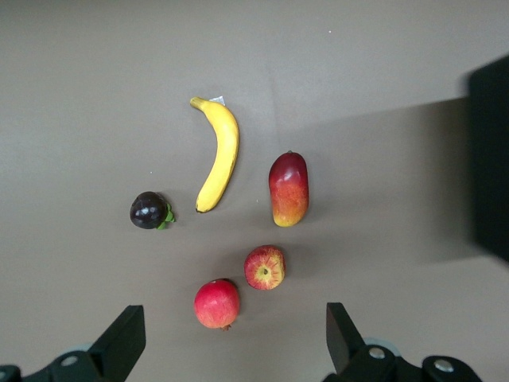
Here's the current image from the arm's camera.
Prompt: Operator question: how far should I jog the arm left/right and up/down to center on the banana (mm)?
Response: Left: 52 mm, up: 159 mm.

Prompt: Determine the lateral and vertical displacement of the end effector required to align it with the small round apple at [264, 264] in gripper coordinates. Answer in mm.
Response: Right: 22 mm, down: 78 mm.

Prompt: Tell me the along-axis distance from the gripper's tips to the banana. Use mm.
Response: 340 mm.

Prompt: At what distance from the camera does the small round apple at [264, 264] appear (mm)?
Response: 493 mm.

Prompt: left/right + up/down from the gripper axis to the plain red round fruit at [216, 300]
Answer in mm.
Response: Left: 56 mm, down: 141 mm.

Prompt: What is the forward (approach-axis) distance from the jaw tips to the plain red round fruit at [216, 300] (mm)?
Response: 329 mm.

